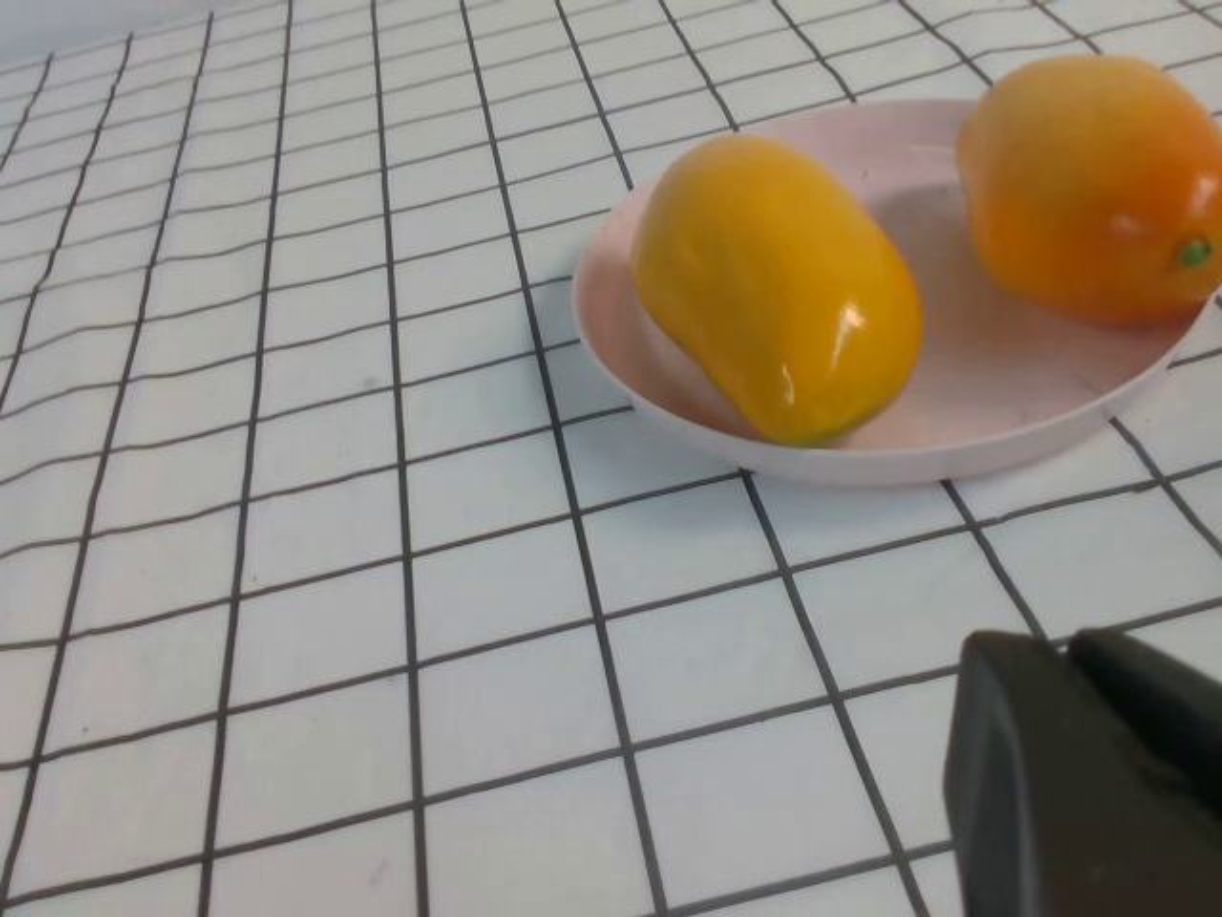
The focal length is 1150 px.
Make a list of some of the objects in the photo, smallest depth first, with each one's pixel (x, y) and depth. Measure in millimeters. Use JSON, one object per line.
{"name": "orange fruit", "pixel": [1093, 184], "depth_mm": 289}
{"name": "orange fruit", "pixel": [747, 253], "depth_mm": 295}
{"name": "pink plate", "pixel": [999, 381], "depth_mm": 318}

